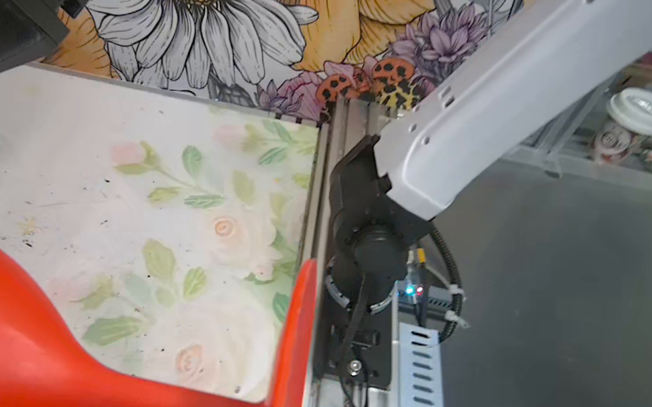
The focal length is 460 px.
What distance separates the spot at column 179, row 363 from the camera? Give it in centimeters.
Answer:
Depth: 38.2 centimeters.
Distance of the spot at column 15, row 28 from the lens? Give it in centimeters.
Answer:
Close to 20.9 centimeters.
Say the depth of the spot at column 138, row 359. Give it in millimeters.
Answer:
375 millimeters, roughly.
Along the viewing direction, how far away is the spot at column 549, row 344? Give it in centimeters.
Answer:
The camera is 48.5 centimeters from the spot at column 549, row 344.
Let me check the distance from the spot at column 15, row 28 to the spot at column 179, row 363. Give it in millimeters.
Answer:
About 274 millimeters.
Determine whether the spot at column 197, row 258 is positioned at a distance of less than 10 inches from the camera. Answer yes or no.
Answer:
no
